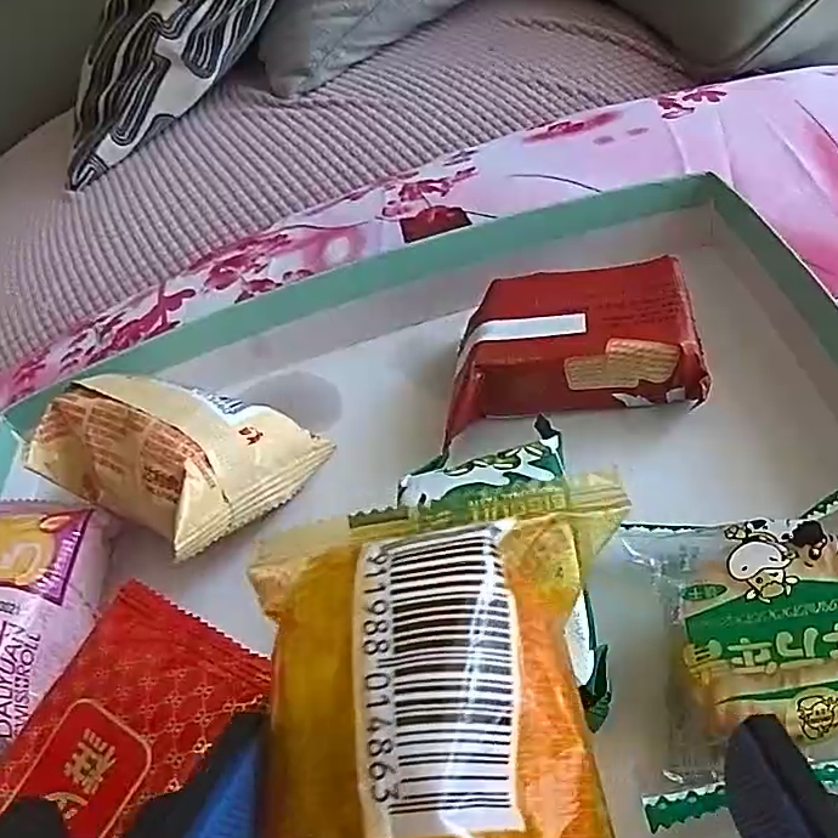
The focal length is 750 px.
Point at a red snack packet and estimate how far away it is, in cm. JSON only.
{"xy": [595, 335], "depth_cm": 20.1}
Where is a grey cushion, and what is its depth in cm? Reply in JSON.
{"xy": [346, 7], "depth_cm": 38.0}
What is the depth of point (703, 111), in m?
0.312
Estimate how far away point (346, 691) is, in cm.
11.2
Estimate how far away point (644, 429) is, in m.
0.210
